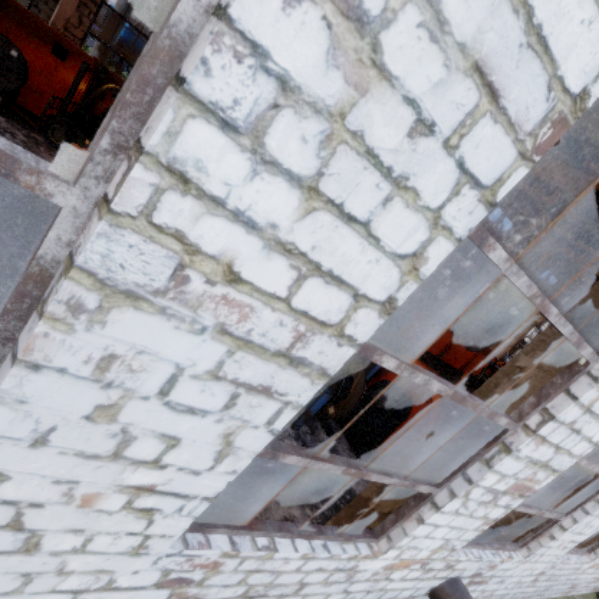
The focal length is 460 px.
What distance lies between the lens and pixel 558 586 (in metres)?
11.3

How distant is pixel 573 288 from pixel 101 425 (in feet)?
139

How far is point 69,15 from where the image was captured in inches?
608

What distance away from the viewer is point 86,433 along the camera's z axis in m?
2.28

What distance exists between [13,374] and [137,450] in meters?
0.85

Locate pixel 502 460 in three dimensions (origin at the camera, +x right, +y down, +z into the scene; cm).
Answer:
(207, 167, 467)

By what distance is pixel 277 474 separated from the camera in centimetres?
744

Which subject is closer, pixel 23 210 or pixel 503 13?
pixel 503 13

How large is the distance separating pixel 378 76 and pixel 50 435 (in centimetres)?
220

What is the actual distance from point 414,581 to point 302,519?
180 centimetres

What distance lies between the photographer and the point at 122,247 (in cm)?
181

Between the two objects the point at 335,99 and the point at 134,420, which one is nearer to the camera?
the point at 335,99

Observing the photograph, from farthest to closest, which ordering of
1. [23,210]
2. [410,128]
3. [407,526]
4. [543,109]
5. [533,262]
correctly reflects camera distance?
[533,262]
[23,210]
[407,526]
[543,109]
[410,128]

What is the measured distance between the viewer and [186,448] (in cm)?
265

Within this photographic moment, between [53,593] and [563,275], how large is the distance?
40012 mm

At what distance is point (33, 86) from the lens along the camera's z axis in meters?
13.0

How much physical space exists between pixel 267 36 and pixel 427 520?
4.92 meters

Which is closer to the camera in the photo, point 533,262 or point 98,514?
point 98,514

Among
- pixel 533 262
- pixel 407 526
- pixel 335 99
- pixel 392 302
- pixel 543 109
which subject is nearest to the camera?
pixel 335 99

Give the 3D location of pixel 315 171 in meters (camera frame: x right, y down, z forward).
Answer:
(0.06, -0.51, 1.96)

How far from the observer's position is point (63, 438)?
2242 millimetres

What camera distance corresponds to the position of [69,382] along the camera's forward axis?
2066 millimetres

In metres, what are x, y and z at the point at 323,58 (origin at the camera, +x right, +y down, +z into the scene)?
(0.08, -0.84, 1.73)
